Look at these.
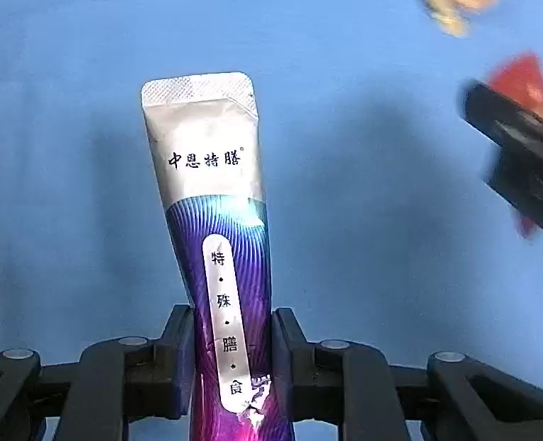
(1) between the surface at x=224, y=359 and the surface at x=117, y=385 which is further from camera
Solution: the surface at x=224, y=359
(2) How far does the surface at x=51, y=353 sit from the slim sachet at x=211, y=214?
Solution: 130 mm
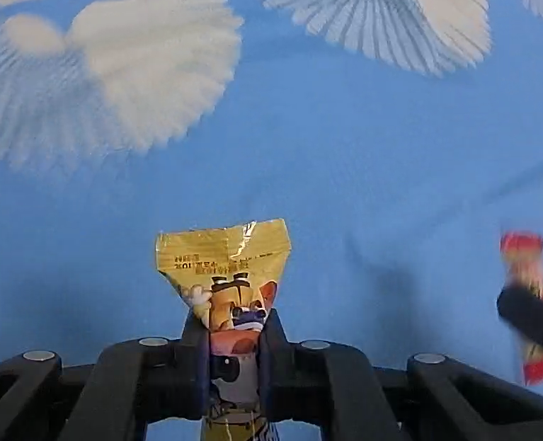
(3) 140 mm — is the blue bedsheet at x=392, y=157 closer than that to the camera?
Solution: nope
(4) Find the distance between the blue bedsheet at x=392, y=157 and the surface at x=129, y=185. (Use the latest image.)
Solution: 174 mm
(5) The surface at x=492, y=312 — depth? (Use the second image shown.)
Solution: 309 mm
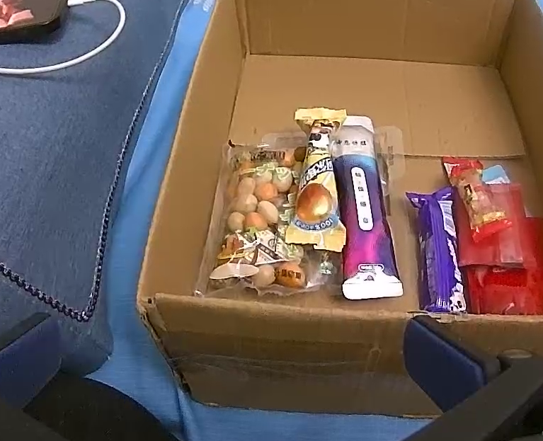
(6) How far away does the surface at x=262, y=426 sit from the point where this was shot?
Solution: 338 mm
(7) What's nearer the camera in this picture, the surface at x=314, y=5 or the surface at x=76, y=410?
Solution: the surface at x=76, y=410
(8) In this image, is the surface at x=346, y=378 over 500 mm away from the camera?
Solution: nope
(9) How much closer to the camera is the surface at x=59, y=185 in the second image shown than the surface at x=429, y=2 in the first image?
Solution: 79 mm
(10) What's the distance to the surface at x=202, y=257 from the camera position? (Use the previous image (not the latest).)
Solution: 142 mm
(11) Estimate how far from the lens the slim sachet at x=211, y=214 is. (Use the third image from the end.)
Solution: 159 mm
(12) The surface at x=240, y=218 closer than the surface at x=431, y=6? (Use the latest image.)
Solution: yep
